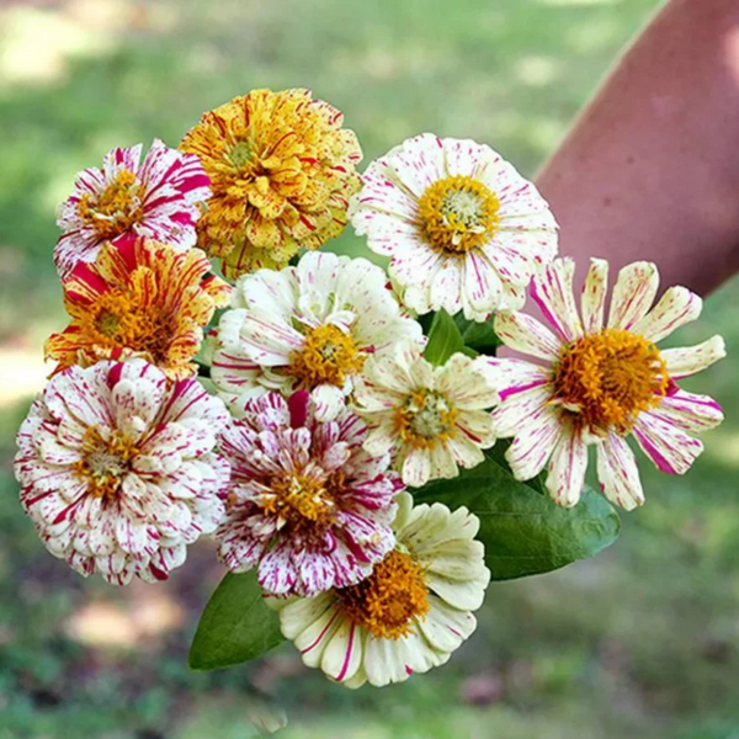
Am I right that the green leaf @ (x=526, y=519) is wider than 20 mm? Yes.
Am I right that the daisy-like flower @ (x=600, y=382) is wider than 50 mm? Yes.
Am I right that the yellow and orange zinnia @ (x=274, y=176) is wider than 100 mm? No.
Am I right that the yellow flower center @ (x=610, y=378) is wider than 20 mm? Yes.
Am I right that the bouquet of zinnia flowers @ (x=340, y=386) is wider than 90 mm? Yes.
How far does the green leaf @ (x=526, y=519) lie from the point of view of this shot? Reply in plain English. Measured from the camera, the green leaf @ (x=526, y=519) is 56.7 cm away.
